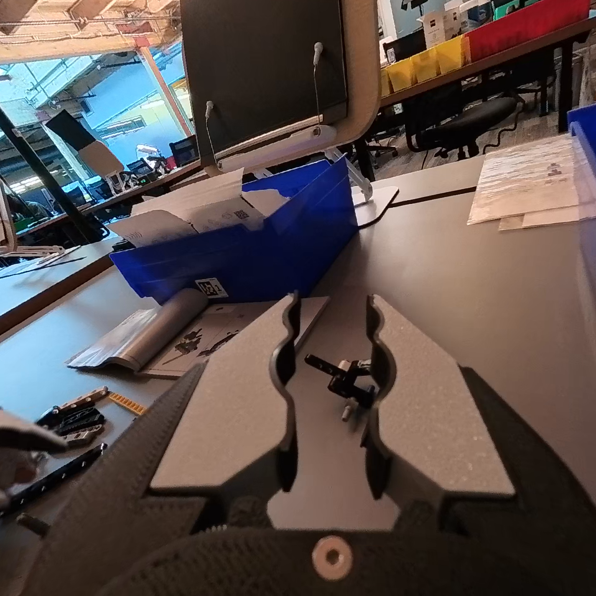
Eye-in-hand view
[INFO] depth of point (549,248): 28.2 cm.
[INFO] sensor-to-point (194,433) distance: 7.4 cm.
[INFO] point (181,260) camera range: 43.2 cm.
[INFO] point (388,470) distance from lens: 6.7 cm.
[INFO] camera depth of point (544,315): 22.1 cm.
